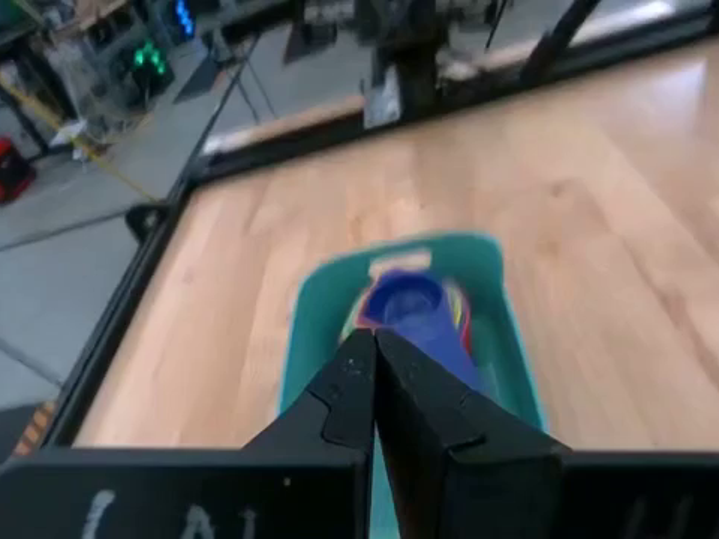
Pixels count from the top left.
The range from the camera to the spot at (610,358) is 33 cm.
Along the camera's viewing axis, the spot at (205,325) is 48 cm out.
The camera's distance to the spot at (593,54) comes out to 63 cm.
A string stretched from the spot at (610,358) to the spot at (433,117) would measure 42 cm.
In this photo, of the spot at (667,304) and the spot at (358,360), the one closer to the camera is the spot at (358,360).
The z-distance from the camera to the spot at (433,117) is 66 cm.
